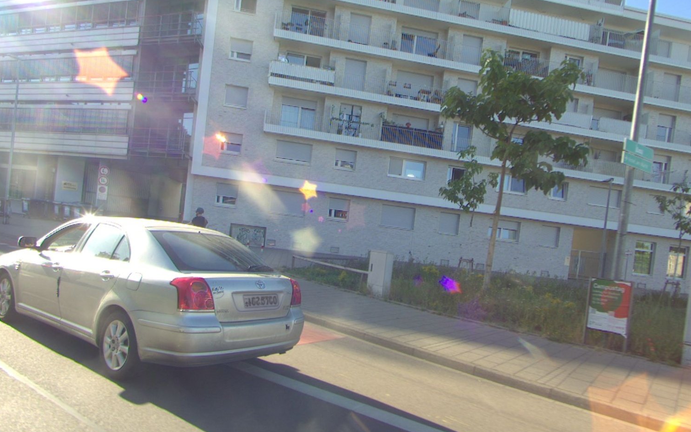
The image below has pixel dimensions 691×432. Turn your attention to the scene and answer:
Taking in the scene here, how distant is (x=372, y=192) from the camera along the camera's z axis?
29.2 m

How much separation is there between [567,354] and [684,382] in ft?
5.03

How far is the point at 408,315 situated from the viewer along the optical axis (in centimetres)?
928

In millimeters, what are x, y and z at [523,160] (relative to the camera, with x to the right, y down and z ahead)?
(4117, -1216, 10513)

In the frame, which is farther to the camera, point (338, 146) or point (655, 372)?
point (338, 146)

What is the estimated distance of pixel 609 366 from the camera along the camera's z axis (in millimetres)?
6617

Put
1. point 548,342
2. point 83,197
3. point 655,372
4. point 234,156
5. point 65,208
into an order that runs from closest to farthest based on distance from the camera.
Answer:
1. point 655,372
2. point 548,342
3. point 234,156
4. point 65,208
5. point 83,197

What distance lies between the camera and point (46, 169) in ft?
108

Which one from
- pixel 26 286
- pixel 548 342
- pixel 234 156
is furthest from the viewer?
pixel 234 156

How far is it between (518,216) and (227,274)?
95.3ft

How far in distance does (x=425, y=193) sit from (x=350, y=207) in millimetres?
4987

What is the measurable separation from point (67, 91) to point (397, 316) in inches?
1219

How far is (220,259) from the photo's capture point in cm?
452

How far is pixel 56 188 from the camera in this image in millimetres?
33202

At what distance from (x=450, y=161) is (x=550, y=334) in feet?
73.7

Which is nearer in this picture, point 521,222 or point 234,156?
point 234,156

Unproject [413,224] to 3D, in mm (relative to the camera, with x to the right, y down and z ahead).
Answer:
(4544, 570, 30235)

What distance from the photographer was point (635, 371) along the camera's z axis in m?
6.48

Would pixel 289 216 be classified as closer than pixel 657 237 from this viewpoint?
Yes

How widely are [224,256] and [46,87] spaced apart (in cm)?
3472

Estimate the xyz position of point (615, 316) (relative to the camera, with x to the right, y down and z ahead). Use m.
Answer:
(4.65, 1.65, 7.62)

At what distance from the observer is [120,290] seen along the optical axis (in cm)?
423

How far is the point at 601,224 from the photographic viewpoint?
31029 mm
